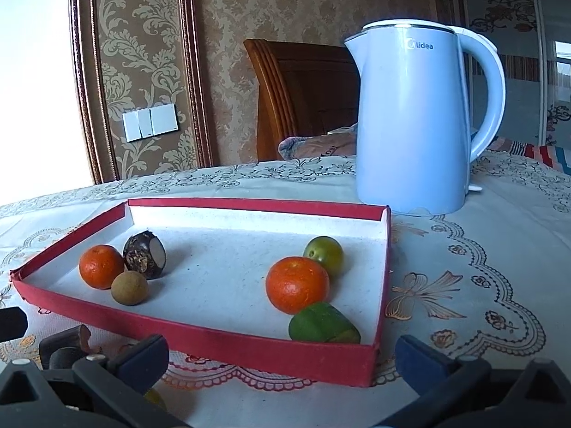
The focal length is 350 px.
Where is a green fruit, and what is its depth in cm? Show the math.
Pixel: (318, 322)
Edge pixels: (290, 321), (352, 323)
Apparent size = √((352 - 290)² + (323 - 321)²) = 62 px
Real size ≈ 3.5 cm
Distance = focal length × real size / apparent size = 350 × 3.5 / 62 = 19.8 cm
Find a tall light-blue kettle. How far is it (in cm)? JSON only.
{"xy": [416, 147], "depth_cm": 36.1}
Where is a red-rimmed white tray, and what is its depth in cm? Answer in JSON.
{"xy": [208, 303], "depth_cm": 25.8}
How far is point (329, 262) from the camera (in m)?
0.255
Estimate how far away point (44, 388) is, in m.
0.062
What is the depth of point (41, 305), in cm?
25.6
